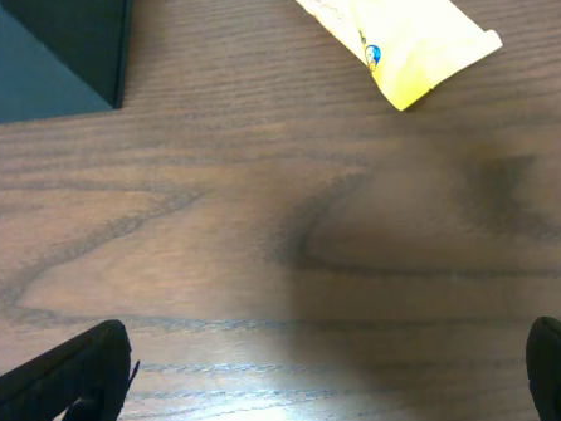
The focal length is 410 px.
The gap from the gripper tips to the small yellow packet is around 15.0 cm.
